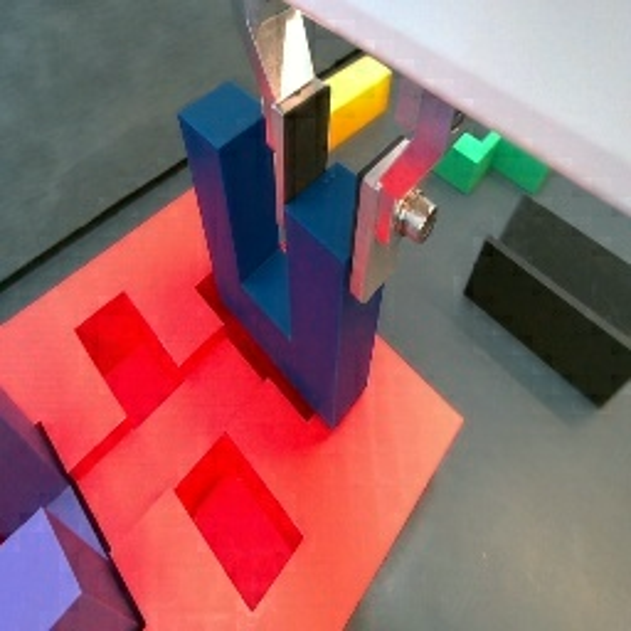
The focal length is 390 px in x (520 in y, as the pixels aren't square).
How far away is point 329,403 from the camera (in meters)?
0.195

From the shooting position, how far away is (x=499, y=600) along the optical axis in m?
0.224

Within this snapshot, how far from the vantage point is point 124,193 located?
0.360 m

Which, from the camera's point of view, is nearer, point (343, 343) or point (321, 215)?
point (321, 215)

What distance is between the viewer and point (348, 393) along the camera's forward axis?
200mm

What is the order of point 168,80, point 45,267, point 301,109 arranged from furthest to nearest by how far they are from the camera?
1. point 168,80
2. point 45,267
3. point 301,109

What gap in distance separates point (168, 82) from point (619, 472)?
17.75 inches

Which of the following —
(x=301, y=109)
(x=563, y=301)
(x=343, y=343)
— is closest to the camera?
(x=301, y=109)

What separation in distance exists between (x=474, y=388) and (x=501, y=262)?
0.075 meters

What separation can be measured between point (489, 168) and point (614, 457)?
246mm

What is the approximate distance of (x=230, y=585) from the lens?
175 mm

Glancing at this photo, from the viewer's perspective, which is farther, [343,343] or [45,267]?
[45,267]

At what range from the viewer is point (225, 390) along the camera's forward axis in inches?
9.11

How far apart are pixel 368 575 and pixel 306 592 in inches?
1.15

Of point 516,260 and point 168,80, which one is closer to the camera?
point 516,260

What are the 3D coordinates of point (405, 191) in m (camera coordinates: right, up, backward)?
(0.027, 0.027, -0.107)

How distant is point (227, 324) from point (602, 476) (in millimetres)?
270

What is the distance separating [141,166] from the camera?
0.368m

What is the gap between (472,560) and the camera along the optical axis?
233 mm

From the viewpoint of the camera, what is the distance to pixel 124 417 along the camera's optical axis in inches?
8.29

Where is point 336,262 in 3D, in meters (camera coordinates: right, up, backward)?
(0.010, 0.015, -0.136)

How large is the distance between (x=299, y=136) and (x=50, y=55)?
1.016 feet

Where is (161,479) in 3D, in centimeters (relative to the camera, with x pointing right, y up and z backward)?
(-7.8, -6.5, -20.5)
